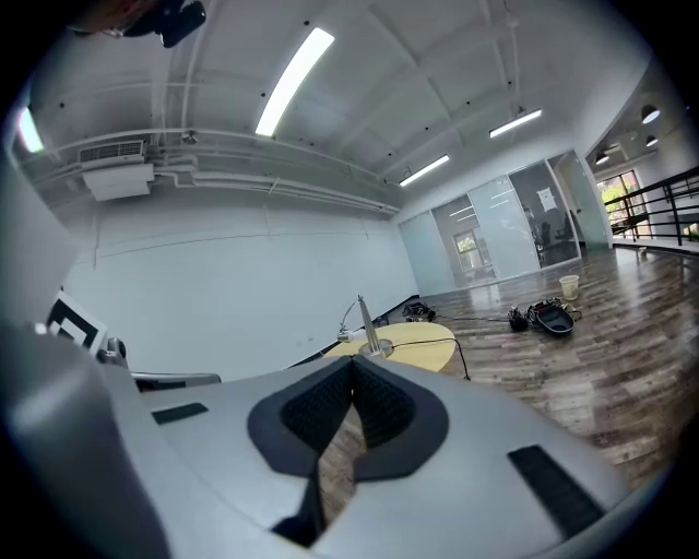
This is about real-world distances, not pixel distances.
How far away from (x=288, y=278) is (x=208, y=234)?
1439 millimetres

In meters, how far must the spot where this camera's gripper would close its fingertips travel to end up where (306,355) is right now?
2.768

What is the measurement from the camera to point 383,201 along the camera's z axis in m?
4.878

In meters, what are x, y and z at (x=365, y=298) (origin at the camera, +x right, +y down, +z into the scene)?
(0.334, 0.513, 3.652)

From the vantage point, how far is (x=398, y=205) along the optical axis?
4.912 metres

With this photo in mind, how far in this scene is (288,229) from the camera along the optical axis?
2860 millimetres

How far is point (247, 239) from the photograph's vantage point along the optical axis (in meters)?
2.334

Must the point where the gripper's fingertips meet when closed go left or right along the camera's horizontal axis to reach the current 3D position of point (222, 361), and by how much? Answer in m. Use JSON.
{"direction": "left", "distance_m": 1.674}

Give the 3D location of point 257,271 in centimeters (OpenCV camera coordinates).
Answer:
(-142.8, -6.8, 233.3)

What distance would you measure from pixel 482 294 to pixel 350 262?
3018 mm

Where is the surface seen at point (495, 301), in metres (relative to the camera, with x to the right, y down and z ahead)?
(2.549, 0.461, 2.338)

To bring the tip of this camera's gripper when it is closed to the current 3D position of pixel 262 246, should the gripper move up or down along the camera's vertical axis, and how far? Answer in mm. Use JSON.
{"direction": "up", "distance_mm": 533}

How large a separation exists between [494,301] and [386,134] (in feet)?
13.082

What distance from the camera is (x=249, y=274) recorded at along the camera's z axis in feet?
7.368

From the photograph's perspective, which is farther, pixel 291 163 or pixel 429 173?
pixel 429 173

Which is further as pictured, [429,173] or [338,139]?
[429,173]

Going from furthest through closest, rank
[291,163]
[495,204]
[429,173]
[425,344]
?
[429,173] → [495,204] → [291,163] → [425,344]

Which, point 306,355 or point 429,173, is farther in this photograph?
point 429,173

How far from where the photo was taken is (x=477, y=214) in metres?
3.419

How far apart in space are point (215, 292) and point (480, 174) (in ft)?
19.423

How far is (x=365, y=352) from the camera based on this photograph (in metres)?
0.636

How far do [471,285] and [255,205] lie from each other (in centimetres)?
529.6

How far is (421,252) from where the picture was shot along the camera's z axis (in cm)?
470.2

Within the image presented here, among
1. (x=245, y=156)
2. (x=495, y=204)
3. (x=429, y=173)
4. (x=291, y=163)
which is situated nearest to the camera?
(x=245, y=156)

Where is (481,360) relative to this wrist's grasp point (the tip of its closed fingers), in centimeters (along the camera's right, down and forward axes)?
(123.0, 74.5, 109.8)

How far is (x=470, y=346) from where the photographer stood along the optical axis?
149.7 centimetres

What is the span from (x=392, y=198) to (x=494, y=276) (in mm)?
3761
